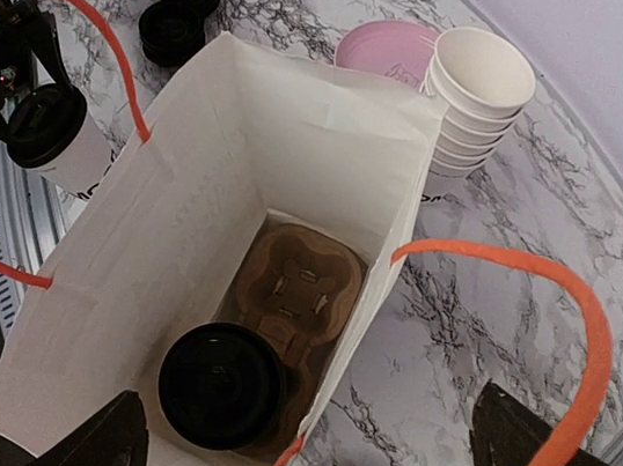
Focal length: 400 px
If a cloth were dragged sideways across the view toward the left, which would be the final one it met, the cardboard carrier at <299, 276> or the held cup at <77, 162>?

The held cup

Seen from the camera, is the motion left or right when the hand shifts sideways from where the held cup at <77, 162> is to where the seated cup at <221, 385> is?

Right

